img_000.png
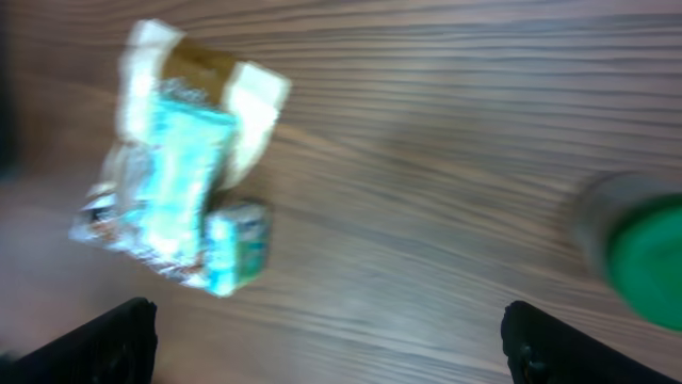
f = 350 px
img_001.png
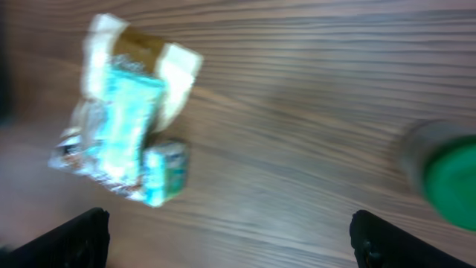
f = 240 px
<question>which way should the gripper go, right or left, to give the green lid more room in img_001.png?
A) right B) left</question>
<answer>B</answer>
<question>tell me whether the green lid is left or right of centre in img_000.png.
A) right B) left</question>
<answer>A</answer>
